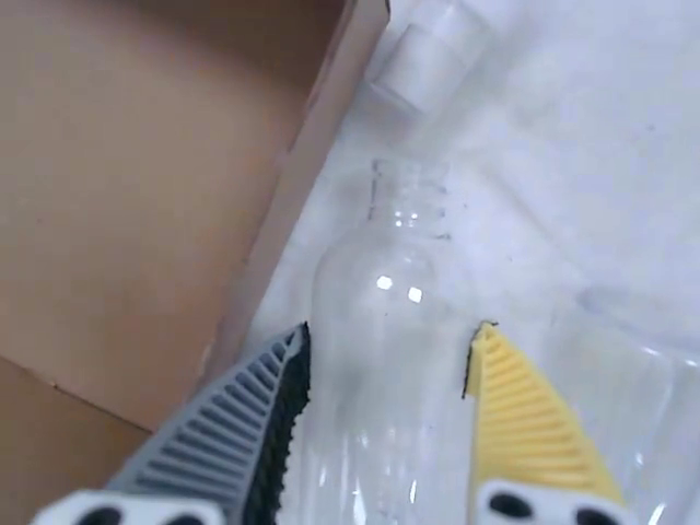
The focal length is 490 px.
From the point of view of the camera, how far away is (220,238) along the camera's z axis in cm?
14.9

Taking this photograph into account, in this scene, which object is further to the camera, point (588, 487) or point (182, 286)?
point (182, 286)

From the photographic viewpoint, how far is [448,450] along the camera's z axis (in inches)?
6.05

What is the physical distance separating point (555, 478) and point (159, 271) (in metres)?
0.123

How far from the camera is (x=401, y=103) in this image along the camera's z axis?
0.130m

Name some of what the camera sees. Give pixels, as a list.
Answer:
- uncapped clear bottle (394, 283)
- box wall (313, 164)

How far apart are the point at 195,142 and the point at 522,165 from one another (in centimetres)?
9.1

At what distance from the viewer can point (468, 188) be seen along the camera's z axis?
134mm

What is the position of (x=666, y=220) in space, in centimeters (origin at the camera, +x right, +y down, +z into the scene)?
(8.1, -1.1, 12.7)

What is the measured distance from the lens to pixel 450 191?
0.135 meters

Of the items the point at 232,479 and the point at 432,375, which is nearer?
the point at 232,479

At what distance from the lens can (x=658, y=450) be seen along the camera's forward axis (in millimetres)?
145

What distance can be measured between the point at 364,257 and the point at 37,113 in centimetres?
10.6

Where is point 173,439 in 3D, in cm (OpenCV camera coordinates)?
(-3.2, 3.1, 8.8)

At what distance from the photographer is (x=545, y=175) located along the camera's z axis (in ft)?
0.424

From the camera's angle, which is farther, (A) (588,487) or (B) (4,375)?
(B) (4,375)

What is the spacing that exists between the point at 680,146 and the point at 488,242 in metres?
0.052

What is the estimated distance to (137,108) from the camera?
142 mm
